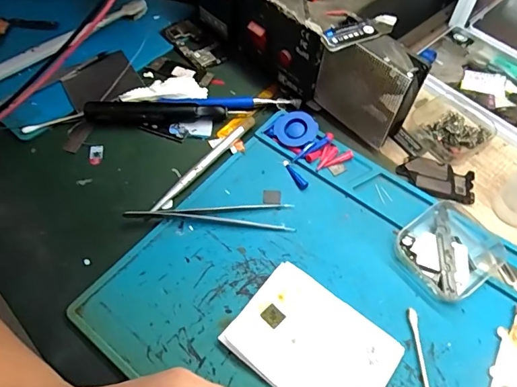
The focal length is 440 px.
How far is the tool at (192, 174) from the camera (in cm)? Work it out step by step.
Edge pixels: (152, 211), (243, 126)
True span across the line of sight: about 10.5 cm
Span in the image = sqrt((243 - 152)^2 + (211 - 126)^2) = 125 px
Depth = focal length * true span / span in the image = 440 * 10.5 / 125 = 37.0 cm
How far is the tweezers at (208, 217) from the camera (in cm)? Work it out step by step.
Edge pixels: (122, 214), (294, 230)
True span across the line of sight: about 13.5 cm
Span in the image = sqrt((294 - 122)^2 + (230 - 214)^2) = 173 px
Depth = focal length * true span / span in the image = 440 * 13.5 / 173 = 34.3 cm
